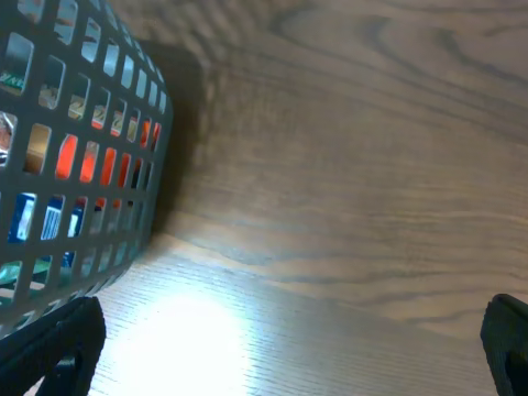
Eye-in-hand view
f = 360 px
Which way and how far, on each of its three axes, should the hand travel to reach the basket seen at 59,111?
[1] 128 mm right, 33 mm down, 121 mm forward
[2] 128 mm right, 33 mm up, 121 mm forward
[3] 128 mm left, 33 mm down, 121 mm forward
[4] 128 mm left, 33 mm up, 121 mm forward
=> 4
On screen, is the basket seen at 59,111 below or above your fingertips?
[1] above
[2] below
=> 1
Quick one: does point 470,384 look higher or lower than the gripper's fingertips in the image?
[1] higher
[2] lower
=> 2
